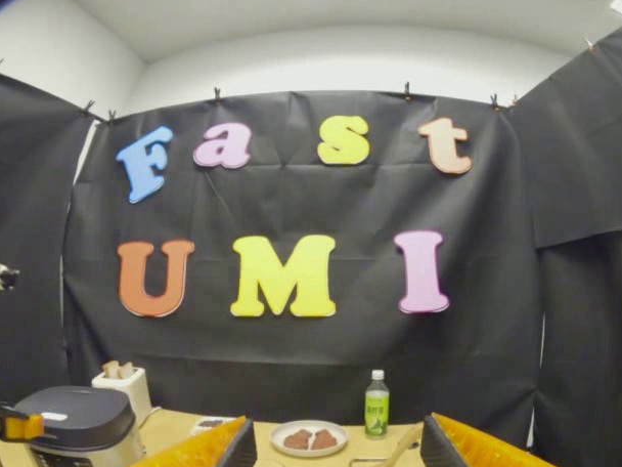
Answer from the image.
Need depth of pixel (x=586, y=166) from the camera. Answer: Roughly 76.1 cm.
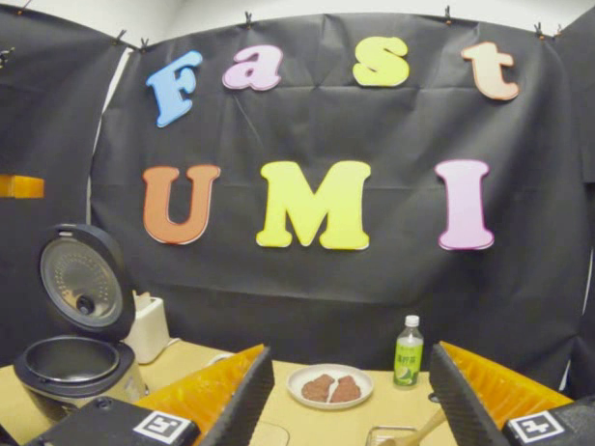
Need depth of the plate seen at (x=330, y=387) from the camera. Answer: Roughly 64.5 cm.
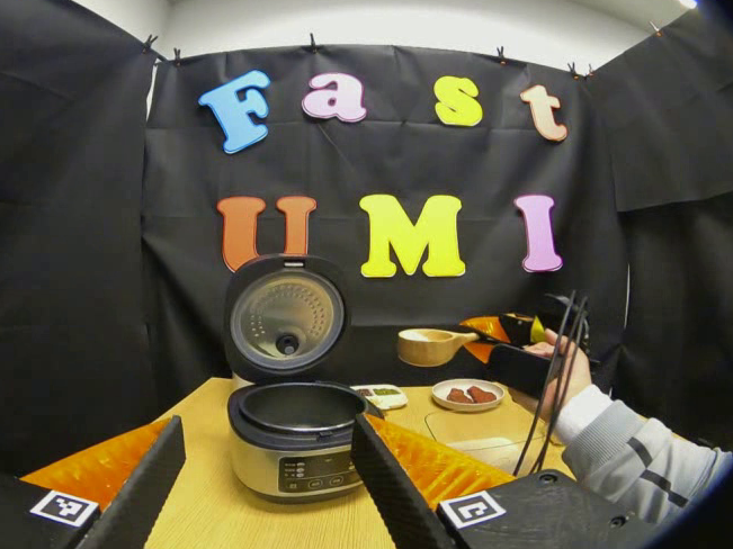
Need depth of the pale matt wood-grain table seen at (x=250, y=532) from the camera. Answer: Roughly 33.0 cm.
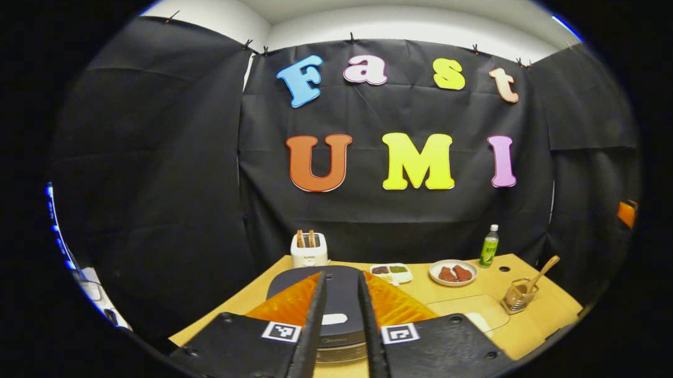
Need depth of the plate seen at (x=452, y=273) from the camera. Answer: Roughly 57.9 cm.
